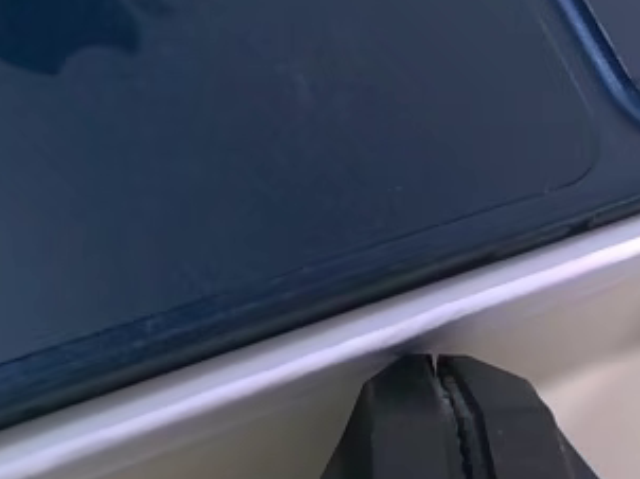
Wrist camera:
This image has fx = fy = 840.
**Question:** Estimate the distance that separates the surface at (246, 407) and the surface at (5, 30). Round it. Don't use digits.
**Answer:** Four centimetres

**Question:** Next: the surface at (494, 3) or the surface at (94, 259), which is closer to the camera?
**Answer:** The surface at (94, 259)

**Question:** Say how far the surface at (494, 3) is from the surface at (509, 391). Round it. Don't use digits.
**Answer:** Five centimetres

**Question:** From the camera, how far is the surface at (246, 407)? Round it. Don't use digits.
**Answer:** Eight centimetres

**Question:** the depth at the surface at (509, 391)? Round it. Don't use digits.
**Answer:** Eight centimetres

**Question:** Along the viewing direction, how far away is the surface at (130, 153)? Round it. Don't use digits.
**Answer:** Eight centimetres

